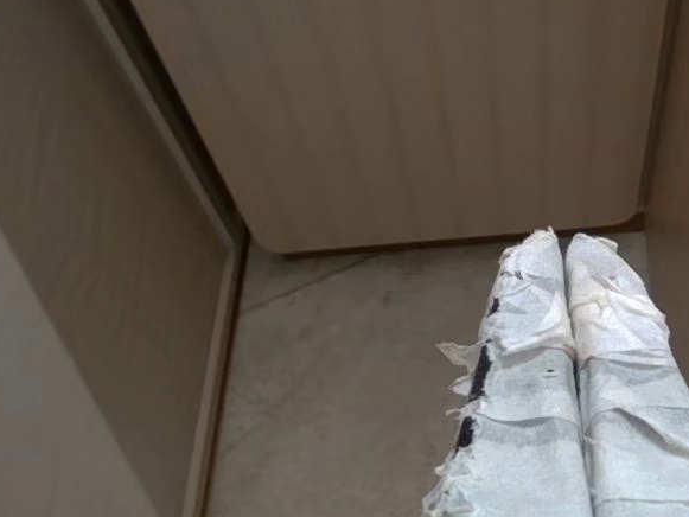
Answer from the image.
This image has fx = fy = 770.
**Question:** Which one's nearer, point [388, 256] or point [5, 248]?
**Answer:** point [5, 248]

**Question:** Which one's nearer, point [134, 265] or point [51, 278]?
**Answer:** point [51, 278]

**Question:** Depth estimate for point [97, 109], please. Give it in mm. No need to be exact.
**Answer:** 673

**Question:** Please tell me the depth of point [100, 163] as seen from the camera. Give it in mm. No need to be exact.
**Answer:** 668

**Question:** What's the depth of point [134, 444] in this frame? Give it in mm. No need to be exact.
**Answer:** 679

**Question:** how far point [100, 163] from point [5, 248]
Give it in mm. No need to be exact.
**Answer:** 147

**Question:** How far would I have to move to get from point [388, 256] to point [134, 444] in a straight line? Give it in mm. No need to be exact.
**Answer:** 367

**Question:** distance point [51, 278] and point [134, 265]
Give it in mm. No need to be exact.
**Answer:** 127

